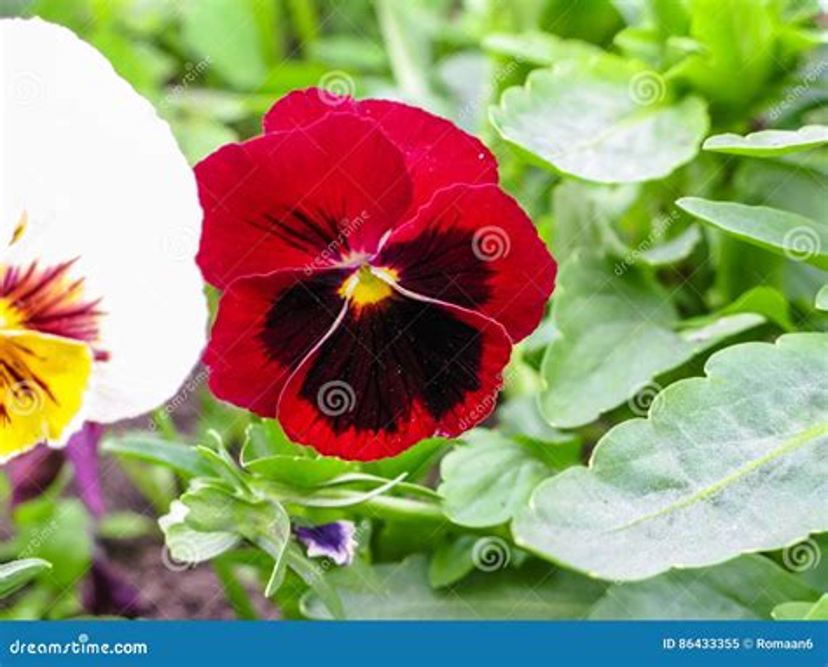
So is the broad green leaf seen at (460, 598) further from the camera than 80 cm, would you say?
No.
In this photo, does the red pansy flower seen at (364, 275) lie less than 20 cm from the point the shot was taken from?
No.
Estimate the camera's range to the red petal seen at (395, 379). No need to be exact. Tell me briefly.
34 cm or so.
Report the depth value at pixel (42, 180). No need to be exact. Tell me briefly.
Pixel (42, 180) sits about 34 cm away.
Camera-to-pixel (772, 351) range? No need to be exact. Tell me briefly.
36 cm or so.
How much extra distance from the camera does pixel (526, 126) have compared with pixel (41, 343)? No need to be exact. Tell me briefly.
Pixel (526, 126) sits 6 cm further back.
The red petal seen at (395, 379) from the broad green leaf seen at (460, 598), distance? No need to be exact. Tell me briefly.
They're about 6 cm apart.
